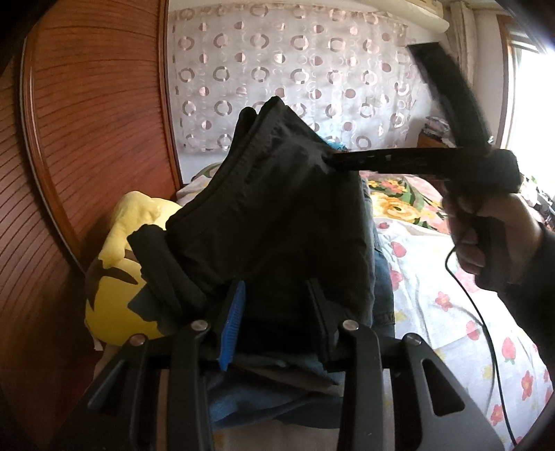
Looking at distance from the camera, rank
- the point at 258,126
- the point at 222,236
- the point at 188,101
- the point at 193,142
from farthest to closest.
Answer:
the point at 193,142 > the point at 188,101 > the point at 258,126 > the point at 222,236

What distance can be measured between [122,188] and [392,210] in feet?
3.670

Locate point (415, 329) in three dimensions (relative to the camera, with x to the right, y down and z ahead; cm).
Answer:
(16.2, 11.5, 18.9)

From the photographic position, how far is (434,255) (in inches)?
11.10

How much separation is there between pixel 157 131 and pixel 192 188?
32.4 cm

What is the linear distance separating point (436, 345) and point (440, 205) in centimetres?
112.6

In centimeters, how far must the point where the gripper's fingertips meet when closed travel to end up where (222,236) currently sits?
4.7

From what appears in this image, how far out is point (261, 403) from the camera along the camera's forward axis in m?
0.096

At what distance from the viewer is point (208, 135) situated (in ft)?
5.667

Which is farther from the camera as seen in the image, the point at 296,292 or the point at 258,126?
the point at 258,126

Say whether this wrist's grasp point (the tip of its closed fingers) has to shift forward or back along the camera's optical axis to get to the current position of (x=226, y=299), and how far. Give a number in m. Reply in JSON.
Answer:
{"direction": "back", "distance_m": 0.036}

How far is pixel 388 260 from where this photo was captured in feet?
0.908

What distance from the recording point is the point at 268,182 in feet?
0.543

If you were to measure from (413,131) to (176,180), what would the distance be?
211.1 centimetres

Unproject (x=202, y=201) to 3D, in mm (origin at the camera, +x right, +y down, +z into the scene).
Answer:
(-49, -19, 136)

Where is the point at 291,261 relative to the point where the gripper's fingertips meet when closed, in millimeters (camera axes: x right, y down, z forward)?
(10, -15, 1)

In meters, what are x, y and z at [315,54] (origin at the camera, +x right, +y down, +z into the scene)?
(0.329, -1.438, 1.282)

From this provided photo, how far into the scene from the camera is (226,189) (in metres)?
0.149

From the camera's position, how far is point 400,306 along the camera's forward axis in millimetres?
216

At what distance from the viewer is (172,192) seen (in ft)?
3.210

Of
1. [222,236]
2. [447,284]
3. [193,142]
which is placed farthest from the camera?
[193,142]

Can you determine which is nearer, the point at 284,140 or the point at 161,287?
the point at 161,287

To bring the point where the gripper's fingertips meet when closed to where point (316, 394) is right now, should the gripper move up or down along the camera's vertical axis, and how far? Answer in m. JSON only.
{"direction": "down", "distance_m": 0.065}

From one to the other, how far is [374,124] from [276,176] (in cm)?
194.5

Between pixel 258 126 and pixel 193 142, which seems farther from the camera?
pixel 193 142

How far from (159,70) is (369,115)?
5.556 feet

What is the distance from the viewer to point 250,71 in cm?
138.0
